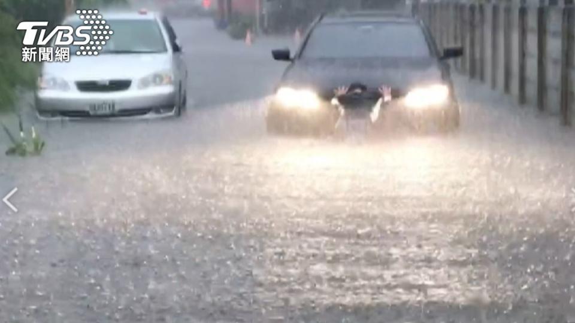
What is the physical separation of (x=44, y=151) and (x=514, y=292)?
868 cm

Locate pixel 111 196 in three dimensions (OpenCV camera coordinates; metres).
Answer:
(-1.49, 0.30, 12.39)

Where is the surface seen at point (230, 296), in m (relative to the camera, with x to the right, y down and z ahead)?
(-0.32, 0.77, 8.34)

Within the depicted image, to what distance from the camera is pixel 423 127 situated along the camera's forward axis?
52.5 ft

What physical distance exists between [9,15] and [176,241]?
17.1 m

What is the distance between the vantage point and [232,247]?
9891mm

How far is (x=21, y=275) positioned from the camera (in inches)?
358

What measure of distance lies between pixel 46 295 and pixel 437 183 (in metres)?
5.31

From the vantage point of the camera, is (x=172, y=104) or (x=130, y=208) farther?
(x=172, y=104)

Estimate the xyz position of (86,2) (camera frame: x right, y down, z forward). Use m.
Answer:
(-4.11, -3.26, 29.91)

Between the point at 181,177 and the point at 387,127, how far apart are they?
10.0 ft

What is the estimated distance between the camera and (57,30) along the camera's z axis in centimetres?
2138

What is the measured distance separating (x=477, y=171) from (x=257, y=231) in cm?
383

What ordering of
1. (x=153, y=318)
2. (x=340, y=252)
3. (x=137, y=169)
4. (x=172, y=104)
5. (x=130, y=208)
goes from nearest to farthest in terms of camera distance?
(x=153, y=318)
(x=340, y=252)
(x=130, y=208)
(x=137, y=169)
(x=172, y=104)

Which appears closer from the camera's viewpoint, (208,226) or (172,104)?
(208,226)

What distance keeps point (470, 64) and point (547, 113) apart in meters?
8.77

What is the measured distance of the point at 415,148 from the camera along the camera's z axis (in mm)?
15508

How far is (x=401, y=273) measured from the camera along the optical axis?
352 inches

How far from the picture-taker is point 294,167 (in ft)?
46.4

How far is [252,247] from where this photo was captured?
989 centimetres

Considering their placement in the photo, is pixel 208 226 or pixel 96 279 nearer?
pixel 96 279

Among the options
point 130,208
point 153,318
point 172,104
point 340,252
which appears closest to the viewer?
point 153,318

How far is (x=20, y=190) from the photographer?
1288 centimetres
